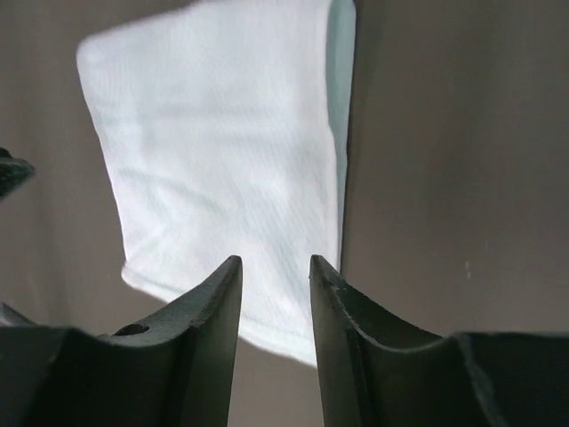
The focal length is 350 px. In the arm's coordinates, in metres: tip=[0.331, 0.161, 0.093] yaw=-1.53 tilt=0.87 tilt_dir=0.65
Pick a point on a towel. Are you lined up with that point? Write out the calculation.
Towel: pixel (218, 98)
Where the gripper would land if lowered vertically: (349, 228)
Gap right in the picture ≈ -0.102 m
Gap up in the picture ≈ 0.083 m
Picture right, in the arm's axes = (cos(yaw), sin(yaw)) = (cos(-1.53), sin(-1.53)) = (0.041, -0.999)
Picture up, in the arm's axes = (-sin(yaw), cos(yaw)) = (0.999, 0.041)
Move = gap right * picture right + gap up * picture up = -0.102 * (0.041, -0.999) + 0.083 * (0.999, 0.041) = (0.079, 0.105) m
Goal = tip + move = (0.331, 0.161) + (0.079, 0.105) = (0.410, 0.266) m
Length of the move = sqrt(0.079^2 + 0.105^2) = 0.131 m
Lined up (within 0.02 m)? 0.131 >= 0.02, so no
